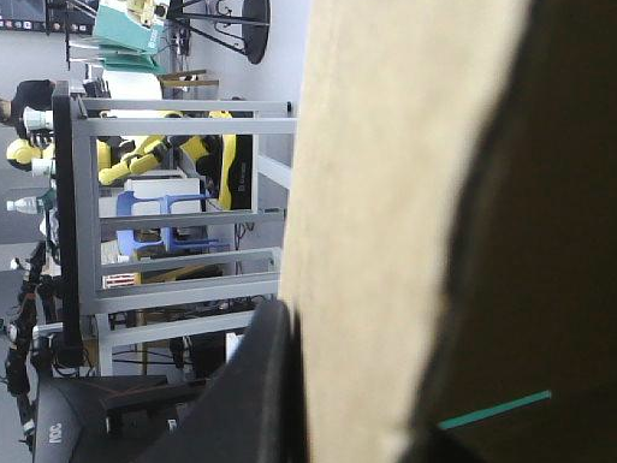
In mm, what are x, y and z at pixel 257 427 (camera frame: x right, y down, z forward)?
(-6, 24, 75)

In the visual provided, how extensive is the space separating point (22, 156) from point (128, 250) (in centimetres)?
86.3

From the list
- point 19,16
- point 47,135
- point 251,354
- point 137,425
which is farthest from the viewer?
point 19,16

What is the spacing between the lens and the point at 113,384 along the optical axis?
1670 millimetres

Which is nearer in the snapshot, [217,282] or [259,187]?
[217,282]

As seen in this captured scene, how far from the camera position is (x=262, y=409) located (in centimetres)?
7.9

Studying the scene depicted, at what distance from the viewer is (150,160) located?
314.9 cm

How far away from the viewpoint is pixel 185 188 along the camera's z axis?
3.713 m

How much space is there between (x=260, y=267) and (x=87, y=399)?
1.391 metres

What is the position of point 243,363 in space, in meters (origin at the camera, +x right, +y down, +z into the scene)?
(-0.010, 0.020, 0.092)

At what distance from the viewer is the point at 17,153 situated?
3.060 metres

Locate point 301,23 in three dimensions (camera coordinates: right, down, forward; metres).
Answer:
(-0.031, -0.901, 2.517)

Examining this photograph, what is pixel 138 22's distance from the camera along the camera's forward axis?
286.5 cm

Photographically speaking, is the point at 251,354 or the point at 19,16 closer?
the point at 251,354

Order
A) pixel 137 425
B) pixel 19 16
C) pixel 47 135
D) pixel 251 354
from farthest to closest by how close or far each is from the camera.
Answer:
pixel 19 16 → pixel 47 135 → pixel 137 425 → pixel 251 354

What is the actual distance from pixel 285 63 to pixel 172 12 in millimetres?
916

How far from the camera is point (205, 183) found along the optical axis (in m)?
3.585

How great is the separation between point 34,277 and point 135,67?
1361 mm

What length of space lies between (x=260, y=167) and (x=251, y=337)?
9.031 feet

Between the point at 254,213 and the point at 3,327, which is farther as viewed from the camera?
the point at 254,213

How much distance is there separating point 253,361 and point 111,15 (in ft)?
10.100

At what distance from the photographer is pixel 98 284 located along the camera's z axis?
72.47 inches

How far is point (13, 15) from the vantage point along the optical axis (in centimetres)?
449.5
